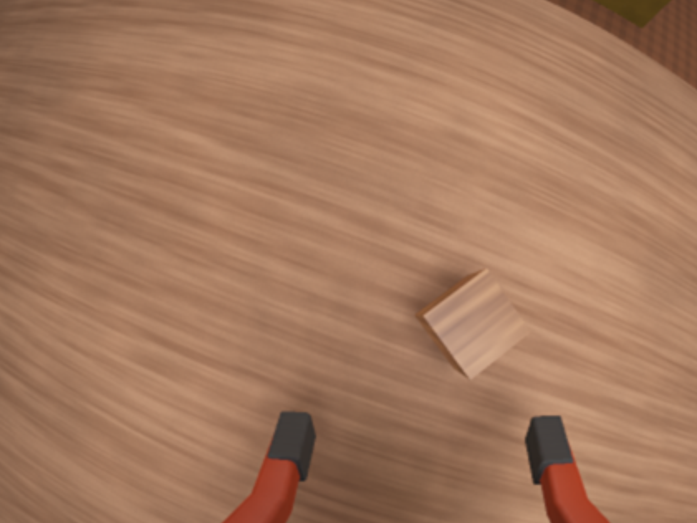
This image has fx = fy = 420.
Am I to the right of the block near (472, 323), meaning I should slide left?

no

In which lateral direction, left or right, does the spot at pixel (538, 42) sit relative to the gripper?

right

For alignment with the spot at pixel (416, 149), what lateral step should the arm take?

left: 0.3cm

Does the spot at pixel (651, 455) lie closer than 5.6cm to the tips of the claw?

no

